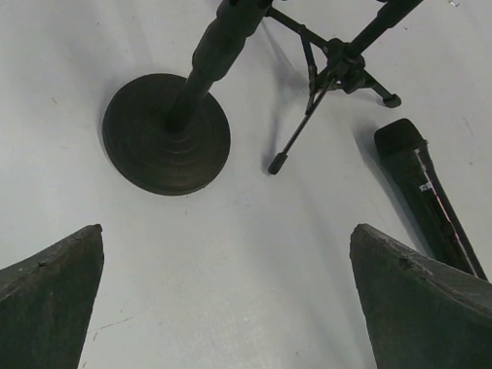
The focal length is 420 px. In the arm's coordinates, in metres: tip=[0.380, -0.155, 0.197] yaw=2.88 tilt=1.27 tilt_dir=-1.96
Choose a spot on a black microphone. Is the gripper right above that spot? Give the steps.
Black microphone: at (428, 196)
Where the gripper would land: (138, 293)
Offset right in the picture ≈ 0.271 m
Offset up in the picture ≈ 0.099 m
Picture right, in the arm's axes = (cos(yaw), sin(yaw)) = (cos(2.88), sin(2.88)) = (-0.966, 0.259)
Picture up, in the arm's axes = (-sin(yaw), cos(yaw)) = (-0.259, -0.966)
Move = offset right * picture right + offset up * picture up = 0.271 * (-0.966, 0.259) + 0.099 * (-0.259, -0.966) = (-0.287, -0.025) m
Goal = tip + move = (0.380, -0.155) + (-0.287, -0.025) = (0.093, -0.180) m
Distance to move = sqrt((-0.287)^2 + (-0.025)^2) = 0.288 m
Lined up (within 0.02 m)? 0.288 >= 0.02, so no
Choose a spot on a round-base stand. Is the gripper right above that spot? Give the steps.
Round-base stand: at (169, 142)
Where the gripper would land: (138, 293)
Offset right in the picture ≈ 0.014 m
Offset up in the picture ≈ 0.121 m
Picture right, in the arm's axes = (cos(yaw), sin(yaw)) = (cos(2.88), sin(2.88)) = (-0.966, 0.259)
Picture up, in the arm's axes = (-sin(yaw), cos(yaw)) = (-0.259, -0.966)
Move = offset right * picture right + offset up * picture up = 0.014 * (-0.966, 0.259) + 0.121 * (-0.259, -0.966) = (-0.045, -0.113) m
Goal = tip + move = (0.380, -0.155) + (-0.045, -0.113) = (0.335, -0.268) m
Distance to move = sqrt((-0.045)^2 + (-0.113)^2) = 0.122 m
Lined up (within 0.02 m)? 0.122 >= 0.02, so no
